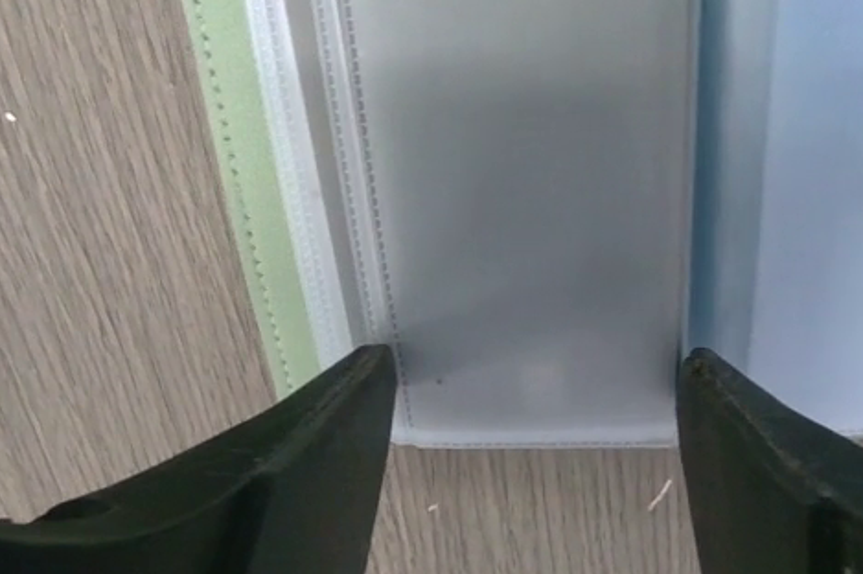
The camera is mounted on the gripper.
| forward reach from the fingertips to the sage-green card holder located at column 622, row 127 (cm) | 1.9 |
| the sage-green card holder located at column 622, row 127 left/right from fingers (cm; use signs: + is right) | +1.6 |
